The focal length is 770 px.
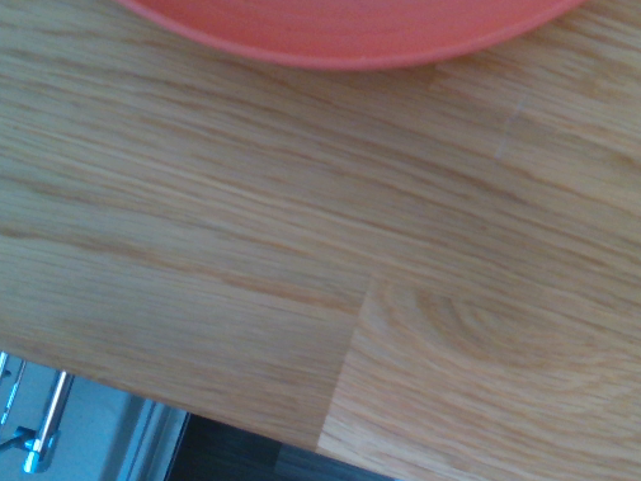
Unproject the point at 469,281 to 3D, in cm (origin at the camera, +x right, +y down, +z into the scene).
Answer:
(4.9, 1.3, 25.3)

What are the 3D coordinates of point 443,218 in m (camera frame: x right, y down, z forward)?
(0.040, -0.007, 0.252)

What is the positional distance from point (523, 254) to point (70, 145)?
153mm

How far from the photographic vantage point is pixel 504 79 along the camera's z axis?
0.248 m

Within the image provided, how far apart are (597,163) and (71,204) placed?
172mm

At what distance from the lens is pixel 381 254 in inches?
9.98

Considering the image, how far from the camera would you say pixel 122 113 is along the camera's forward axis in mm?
253

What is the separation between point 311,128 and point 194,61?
0.144ft

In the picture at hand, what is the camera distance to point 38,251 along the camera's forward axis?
0.257 m

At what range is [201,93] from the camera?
0.827 ft

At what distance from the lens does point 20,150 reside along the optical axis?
255 millimetres

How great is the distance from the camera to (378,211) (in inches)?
9.94

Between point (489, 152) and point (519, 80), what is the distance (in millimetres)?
25

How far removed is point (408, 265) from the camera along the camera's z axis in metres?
0.253

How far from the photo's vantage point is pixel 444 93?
249mm

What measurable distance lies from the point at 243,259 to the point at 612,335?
0.406 feet

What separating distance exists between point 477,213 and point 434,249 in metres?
0.018

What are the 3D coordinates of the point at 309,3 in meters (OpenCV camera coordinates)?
(-0.003, -0.071, 0.230)
